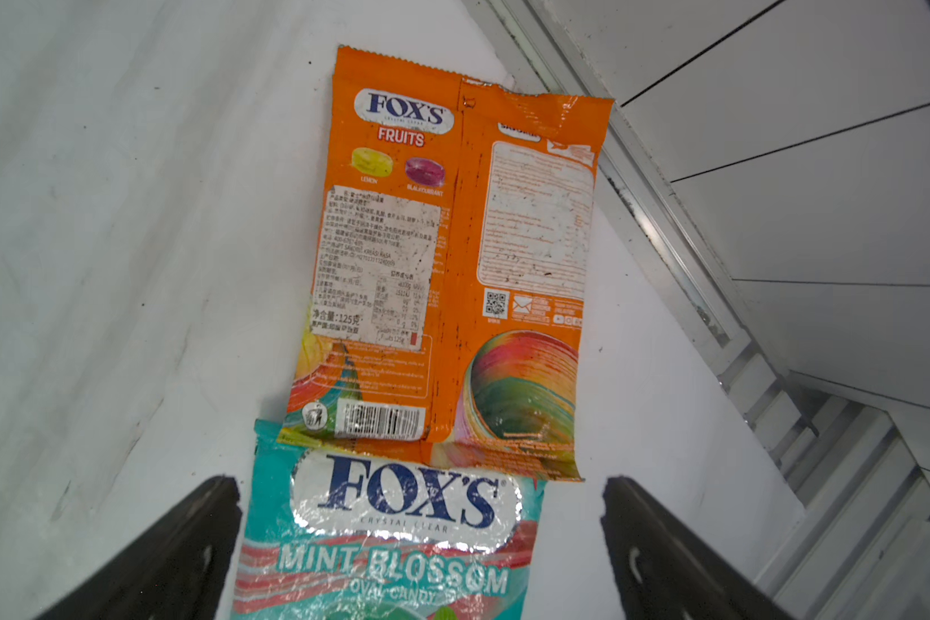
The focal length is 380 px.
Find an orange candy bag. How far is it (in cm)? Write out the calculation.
Location: (437, 367)
Edge pixels: (428, 464), (485, 83)
Size in the image = √((485 − 428)² + (464 − 83)²) = 385 px
Physical size ≈ 16.8 cm
Depth = focal length × physical size ÷ size in the image = 380 × 16.8 ÷ 385 = 16.6 cm
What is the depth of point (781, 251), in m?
0.223
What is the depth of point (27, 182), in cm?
15.5
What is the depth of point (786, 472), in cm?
23.7
